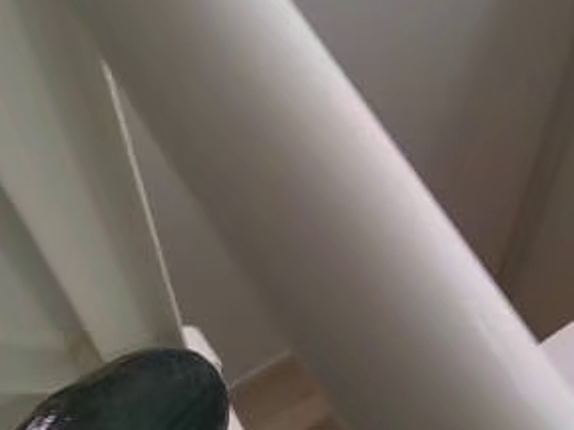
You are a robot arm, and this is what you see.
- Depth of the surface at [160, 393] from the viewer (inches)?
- Estimated at 3.4 in.
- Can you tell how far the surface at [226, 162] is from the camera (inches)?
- It's roughly 3.8 in from the lens.
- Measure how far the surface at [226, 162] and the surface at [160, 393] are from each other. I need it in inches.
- Roughly 1.1 in.
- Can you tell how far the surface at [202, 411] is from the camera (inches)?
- Somewhere near 3.5 in.
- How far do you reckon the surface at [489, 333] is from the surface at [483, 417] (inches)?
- About 0.4 in, straight-line.
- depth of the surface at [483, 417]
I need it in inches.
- Close to 3.3 in.
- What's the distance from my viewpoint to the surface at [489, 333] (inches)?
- Looks like 3.4 in.
